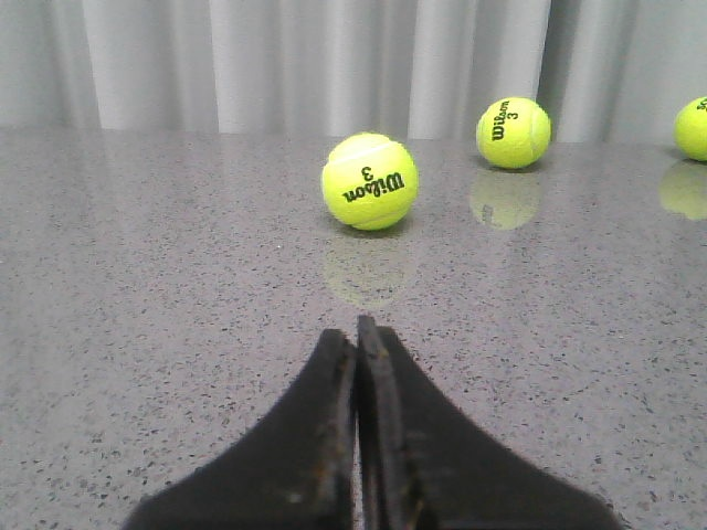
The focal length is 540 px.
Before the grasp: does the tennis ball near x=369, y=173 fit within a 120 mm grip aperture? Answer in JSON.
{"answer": true}
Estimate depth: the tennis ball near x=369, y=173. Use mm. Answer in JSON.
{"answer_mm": 358}
